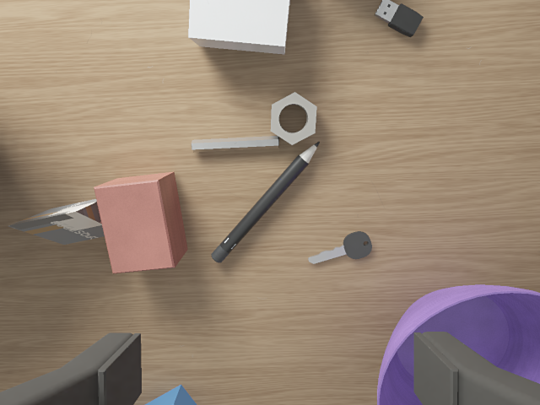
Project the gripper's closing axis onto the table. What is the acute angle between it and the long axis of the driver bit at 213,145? Roughly 2°
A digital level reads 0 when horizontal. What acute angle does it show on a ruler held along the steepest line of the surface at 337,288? Roughly 0°
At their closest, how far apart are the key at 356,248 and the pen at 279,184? Roughly 52 millimetres
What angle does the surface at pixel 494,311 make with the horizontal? Roughly 0°
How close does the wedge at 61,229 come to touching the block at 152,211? Roughly 7 millimetres
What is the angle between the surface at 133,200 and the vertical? Roughly 90°
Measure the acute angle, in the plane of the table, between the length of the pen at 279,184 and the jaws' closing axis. Roughly 49°
